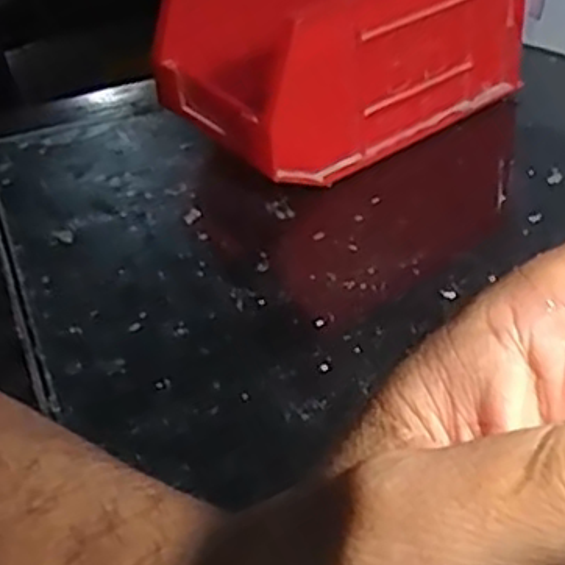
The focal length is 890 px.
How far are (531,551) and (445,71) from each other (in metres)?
0.368

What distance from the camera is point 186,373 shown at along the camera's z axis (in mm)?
343

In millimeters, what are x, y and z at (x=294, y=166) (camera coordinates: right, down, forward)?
(6, -53, 414)

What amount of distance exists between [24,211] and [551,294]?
349mm

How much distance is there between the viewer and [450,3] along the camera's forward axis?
42.3 cm

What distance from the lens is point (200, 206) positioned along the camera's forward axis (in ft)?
1.416

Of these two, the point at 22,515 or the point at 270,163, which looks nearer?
the point at 22,515

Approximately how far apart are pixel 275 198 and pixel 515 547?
0.321 m

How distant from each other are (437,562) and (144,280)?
0.288 metres

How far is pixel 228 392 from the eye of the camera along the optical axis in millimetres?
338

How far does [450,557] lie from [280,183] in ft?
1.035

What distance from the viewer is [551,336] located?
13.8 cm

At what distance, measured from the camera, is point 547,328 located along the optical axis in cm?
13.8

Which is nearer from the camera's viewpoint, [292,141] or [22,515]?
[22,515]

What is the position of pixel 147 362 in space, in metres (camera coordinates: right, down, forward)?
(-0.051, 0.031, 0.351)

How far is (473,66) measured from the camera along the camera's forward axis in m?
0.456

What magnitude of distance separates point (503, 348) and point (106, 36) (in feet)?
3.173

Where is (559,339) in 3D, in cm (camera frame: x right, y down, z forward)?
(4.4, 0.9, 13.8)

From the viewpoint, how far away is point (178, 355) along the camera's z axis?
35.2 centimetres

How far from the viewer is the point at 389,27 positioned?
1.340 feet
